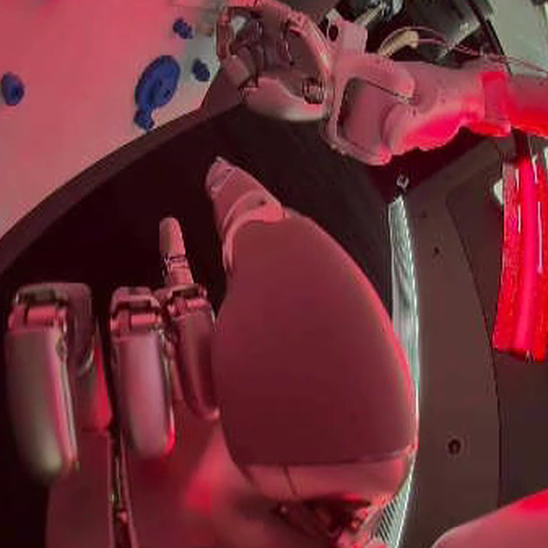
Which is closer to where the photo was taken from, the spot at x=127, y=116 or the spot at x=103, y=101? the spot at x=103, y=101
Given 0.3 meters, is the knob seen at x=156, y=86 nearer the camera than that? yep
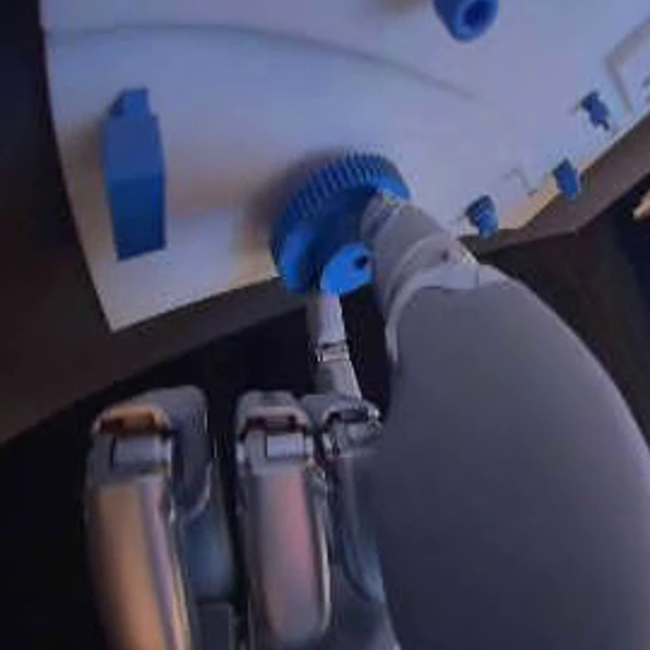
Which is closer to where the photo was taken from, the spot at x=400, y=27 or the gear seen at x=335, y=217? the spot at x=400, y=27
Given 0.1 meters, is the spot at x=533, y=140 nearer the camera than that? nope
